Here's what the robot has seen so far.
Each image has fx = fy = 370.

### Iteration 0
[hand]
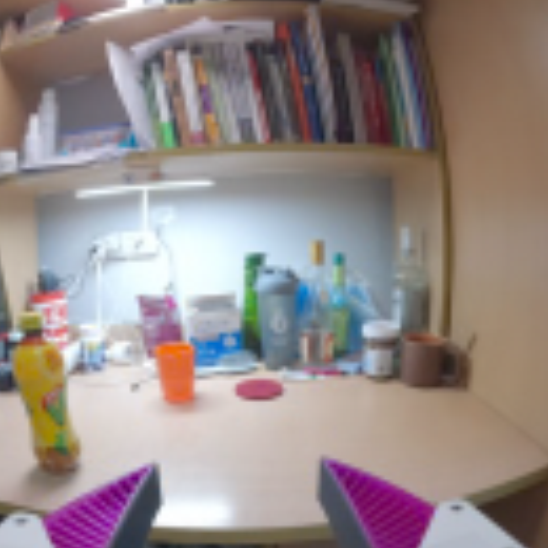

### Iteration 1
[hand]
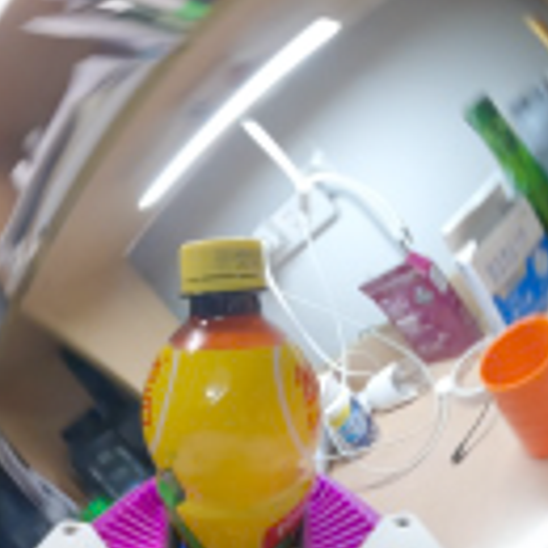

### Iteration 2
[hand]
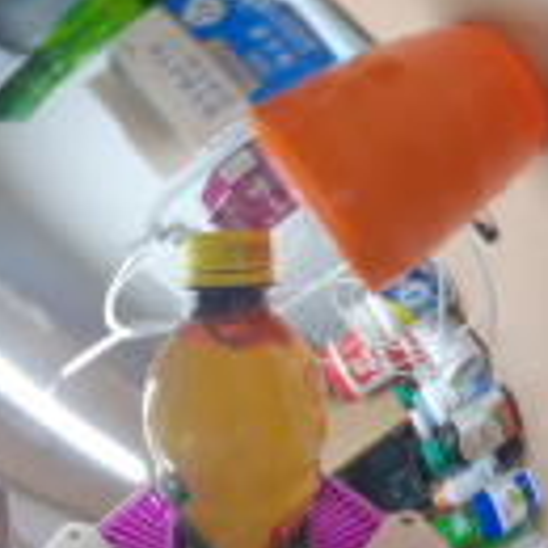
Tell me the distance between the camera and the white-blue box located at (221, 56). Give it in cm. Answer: about 23.4 centimeters
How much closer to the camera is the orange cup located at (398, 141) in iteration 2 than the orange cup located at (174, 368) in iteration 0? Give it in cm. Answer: 51.9 centimeters
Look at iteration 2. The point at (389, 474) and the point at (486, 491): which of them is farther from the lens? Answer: the point at (389, 474)
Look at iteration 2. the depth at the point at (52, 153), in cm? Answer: about 46.1 centimeters
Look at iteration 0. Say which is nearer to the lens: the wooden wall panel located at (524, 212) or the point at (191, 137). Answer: the wooden wall panel located at (524, 212)
